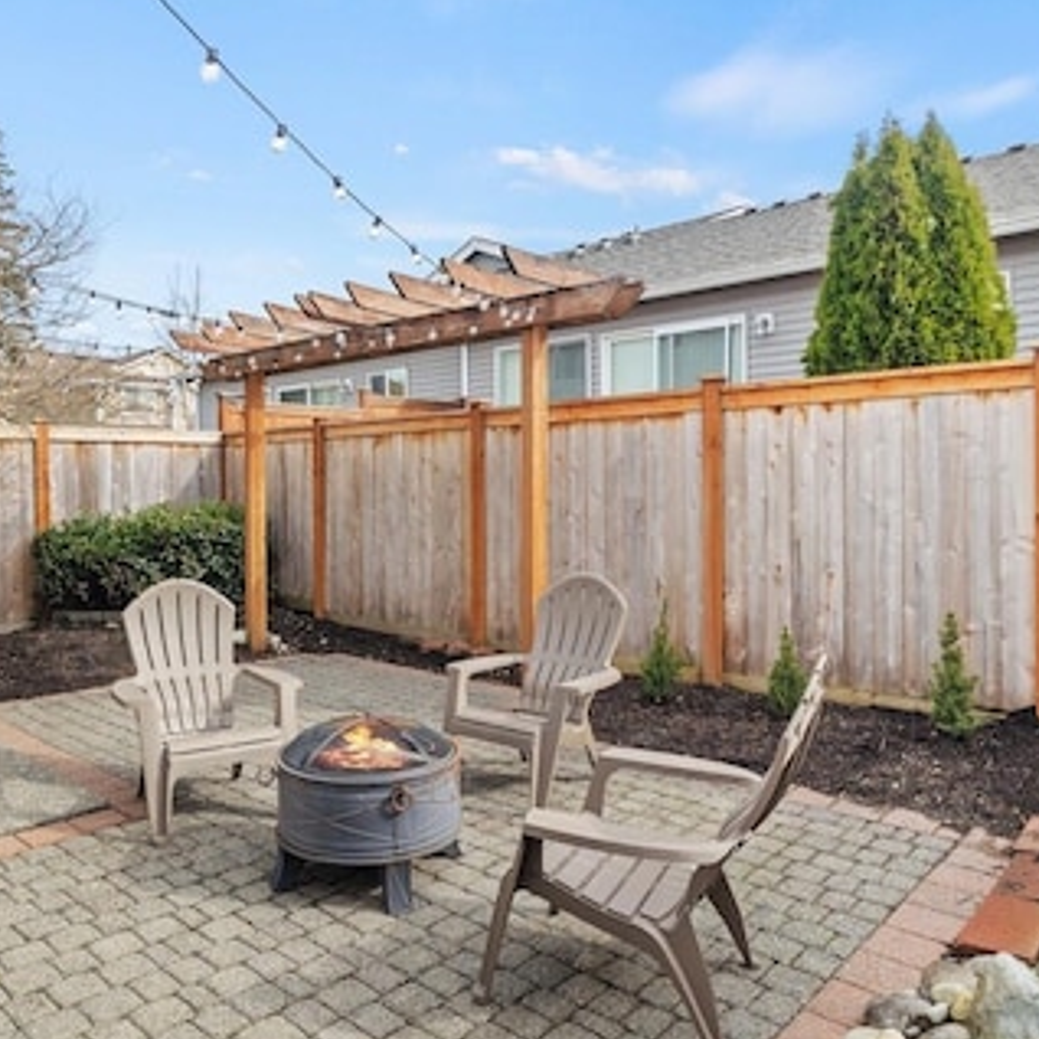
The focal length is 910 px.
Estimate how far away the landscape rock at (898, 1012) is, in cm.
233.6
